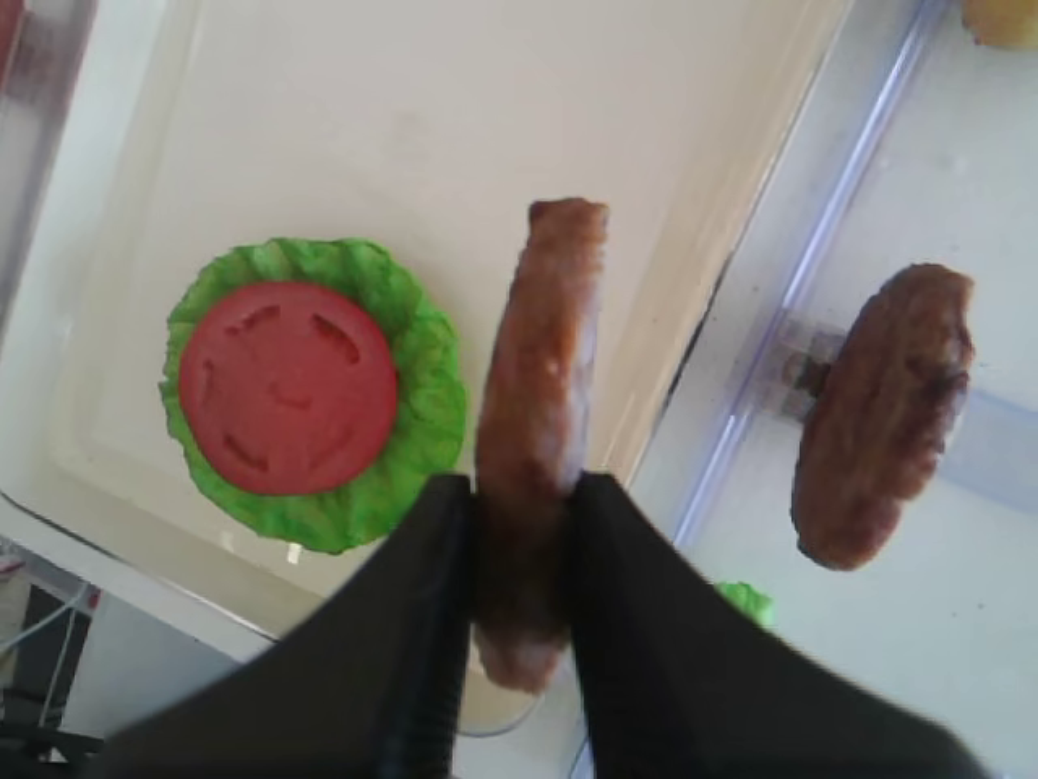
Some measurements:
1. Judging by the image, how wide do you think the dark brown meat patty at pixel (539, 374) is? Answer in cm. Return JSON.
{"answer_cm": 1.5}
2. What would the dark brown meat patty at pixel (539, 374) measure tip to tip? Answer in cm. Return JSON.
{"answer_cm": 7.5}
